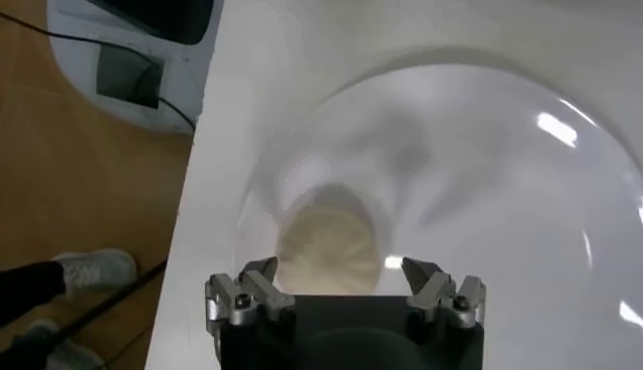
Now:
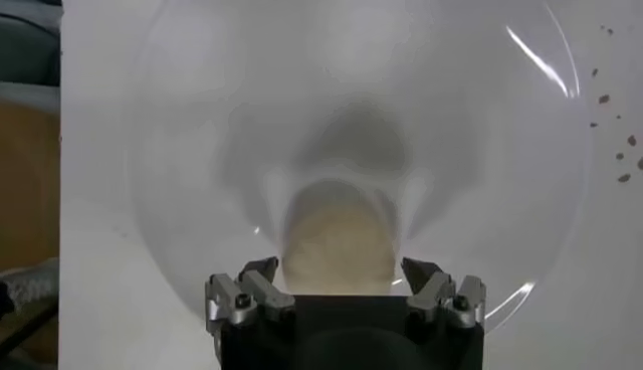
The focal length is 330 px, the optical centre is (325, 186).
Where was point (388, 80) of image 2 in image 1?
[474, 213]
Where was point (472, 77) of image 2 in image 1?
[556, 224]
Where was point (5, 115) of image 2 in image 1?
[93, 116]
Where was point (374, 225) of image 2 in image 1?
hidden
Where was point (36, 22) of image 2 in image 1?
[140, 49]
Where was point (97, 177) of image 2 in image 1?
[201, 252]
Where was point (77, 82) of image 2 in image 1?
[201, 169]
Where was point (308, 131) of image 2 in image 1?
[393, 246]
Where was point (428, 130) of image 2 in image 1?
[505, 264]
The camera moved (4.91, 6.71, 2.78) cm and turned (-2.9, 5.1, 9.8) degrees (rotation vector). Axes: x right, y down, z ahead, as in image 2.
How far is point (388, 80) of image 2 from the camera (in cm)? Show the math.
Match in image 1: (474, 213)
Lens distortion: small
Corrected for the turn = (474, 213) rotated by (2.9, -5.1, -9.8) degrees = (441, 173)
Parallax in y = 173 - 80 = 93 px
Pixels from centre = 173 - 186 = -13 px
Depth = (focal length · move down - pixels from centre · move ahead) / parallax = (330 · 6.71 - (-13) · 2.78) / 93 = (2214.3 - (-36.14)) / 93 = 2250.44 / 93 = 24.2 cm
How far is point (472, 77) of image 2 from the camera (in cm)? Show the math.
Match in image 1: (556, 224)
Lens distortion: small
Corrected for the turn = (556, 224) rotated by (2.9, -5.1, -9.8) degrees = (516, 170)
Parallax in y = 170 - 77 = 93 px
Pixels from centre = 170 - 186 = -16 px
Depth = (focal length · move down - pixels from centre · move ahead) / parallax = (330 · 6.71 - (-16) · 2.78) / 93 = (2214.3 - (-44.48)) / 93 = 2258.78 / 93 = 24.3 cm
